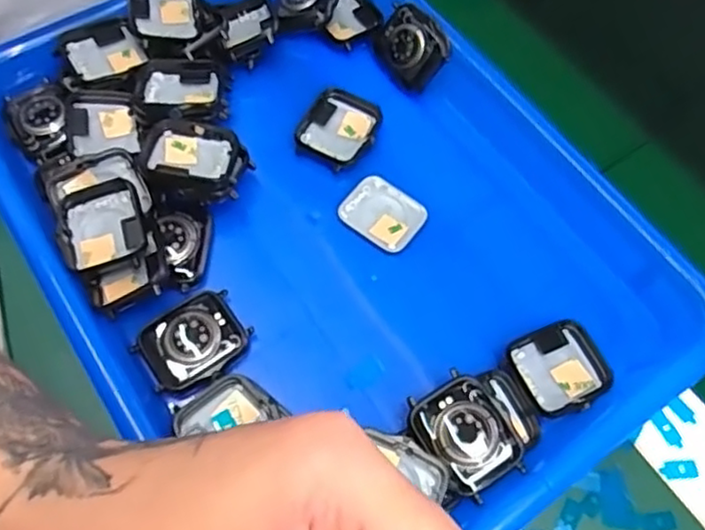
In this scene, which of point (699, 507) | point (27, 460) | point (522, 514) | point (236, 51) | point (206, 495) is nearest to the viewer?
point (206, 495)

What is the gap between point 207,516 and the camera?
145 mm

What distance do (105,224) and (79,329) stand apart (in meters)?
0.054

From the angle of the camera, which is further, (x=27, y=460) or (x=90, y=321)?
(x=90, y=321)

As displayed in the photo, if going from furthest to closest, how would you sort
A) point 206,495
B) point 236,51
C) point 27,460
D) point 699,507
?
1. point 236,51
2. point 699,507
3. point 27,460
4. point 206,495

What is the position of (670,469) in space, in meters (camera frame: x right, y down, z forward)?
(0.141, 0.090, 0.300)

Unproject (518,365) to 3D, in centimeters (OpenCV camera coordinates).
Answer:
(7.5, 4.5, 30.2)

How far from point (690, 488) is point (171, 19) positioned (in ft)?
1.136

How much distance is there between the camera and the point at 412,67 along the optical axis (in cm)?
36.6

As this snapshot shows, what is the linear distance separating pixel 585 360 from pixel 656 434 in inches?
1.74

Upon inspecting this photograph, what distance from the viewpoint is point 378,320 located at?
0.324 m

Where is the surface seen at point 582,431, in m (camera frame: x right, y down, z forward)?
(0.096, 0.069, 0.283)

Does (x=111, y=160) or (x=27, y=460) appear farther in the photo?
(x=111, y=160)

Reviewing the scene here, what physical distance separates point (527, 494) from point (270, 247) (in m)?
0.161

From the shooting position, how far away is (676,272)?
309 mm

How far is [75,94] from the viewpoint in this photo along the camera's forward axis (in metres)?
0.336

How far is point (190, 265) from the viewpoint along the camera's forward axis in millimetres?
317

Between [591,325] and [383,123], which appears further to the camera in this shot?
[383,123]

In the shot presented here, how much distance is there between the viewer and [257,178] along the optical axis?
13.48 inches

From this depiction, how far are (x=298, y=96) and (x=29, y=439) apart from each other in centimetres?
24.1

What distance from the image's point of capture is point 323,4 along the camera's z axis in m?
0.376

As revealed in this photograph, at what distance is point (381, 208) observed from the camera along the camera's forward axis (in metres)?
0.340

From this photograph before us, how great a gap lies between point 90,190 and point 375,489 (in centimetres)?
22.7
